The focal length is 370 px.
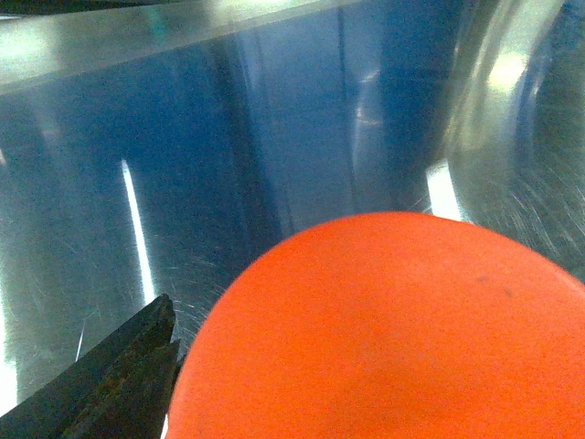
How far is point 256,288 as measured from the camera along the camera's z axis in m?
0.07

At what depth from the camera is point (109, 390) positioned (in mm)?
66

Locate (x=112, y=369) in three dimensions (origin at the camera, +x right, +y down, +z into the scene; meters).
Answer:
(-0.034, 0.026, 0.068)

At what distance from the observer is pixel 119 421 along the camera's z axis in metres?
0.07

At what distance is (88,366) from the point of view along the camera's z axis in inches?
2.75

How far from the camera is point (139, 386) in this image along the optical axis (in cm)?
7.5

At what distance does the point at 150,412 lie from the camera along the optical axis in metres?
0.08

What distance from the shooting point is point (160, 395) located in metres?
0.08

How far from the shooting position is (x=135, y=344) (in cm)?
7.6

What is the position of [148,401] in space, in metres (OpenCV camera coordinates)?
(-0.031, 0.036, 0.077)

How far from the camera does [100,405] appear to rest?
2.50 inches
